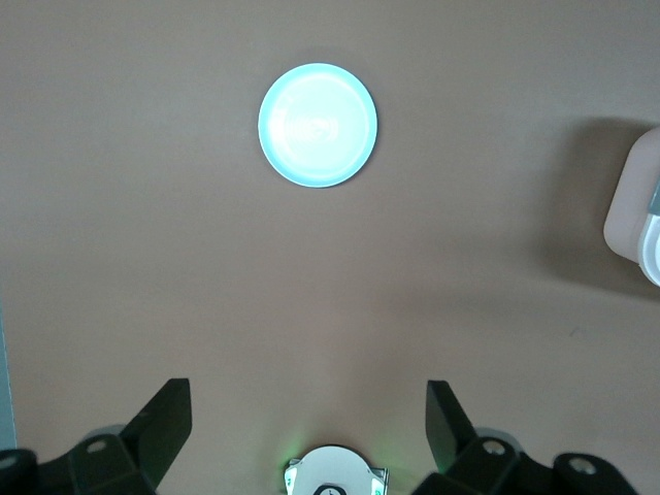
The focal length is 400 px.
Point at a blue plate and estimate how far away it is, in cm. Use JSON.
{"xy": [318, 124], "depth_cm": 62.3}
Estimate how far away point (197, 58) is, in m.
0.63
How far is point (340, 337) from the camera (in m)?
0.70
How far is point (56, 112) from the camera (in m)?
0.67
